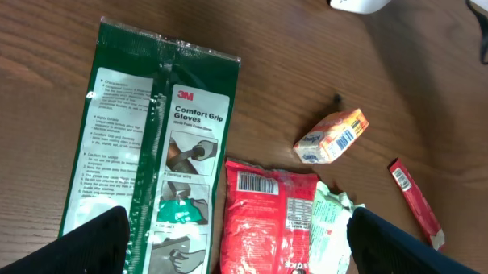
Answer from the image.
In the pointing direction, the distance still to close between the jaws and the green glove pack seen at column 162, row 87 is 18 cm.
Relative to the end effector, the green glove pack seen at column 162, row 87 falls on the left.
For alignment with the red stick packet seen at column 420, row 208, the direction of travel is right.
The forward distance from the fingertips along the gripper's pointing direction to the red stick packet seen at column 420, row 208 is 22 cm.
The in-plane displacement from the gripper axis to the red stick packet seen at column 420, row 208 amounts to 27 cm to the right and 20 cm down.
